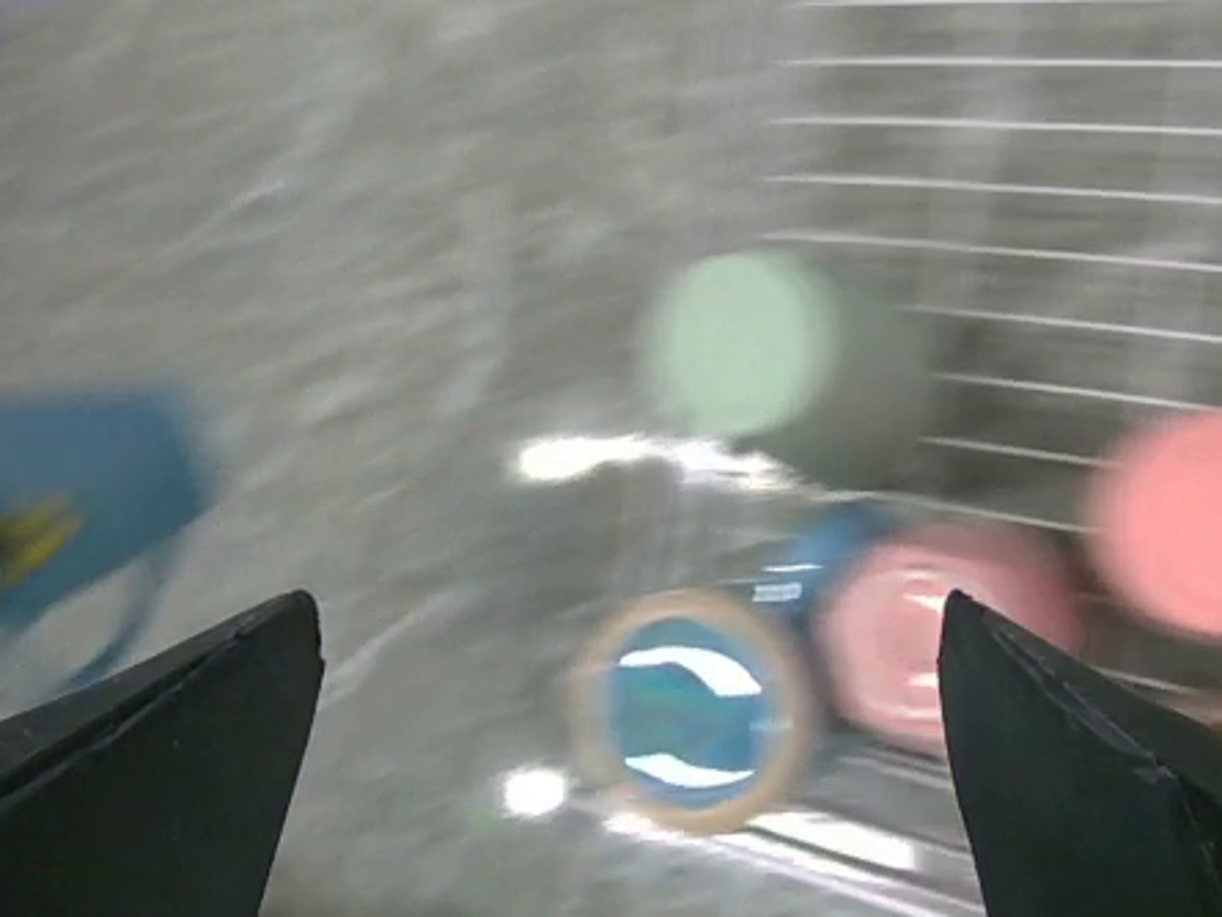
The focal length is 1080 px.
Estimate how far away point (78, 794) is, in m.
0.090
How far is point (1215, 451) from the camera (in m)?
0.283
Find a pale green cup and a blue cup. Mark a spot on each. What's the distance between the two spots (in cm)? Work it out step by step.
Pale green cup: pixel (770, 355), depth ~ 33.8 cm
Blue cup: pixel (81, 484), depth ~ 37.2 cm
Offset across the image ~ 23.9 cm
Depth offset = 37.2 - 33.8 = 3.4 cm
Distance = sqrt(offset across the image**2 + depth offset**2) = sqrt(23.9**2 + 3.4**2) = 24.1 cm
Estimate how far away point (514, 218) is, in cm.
58.9
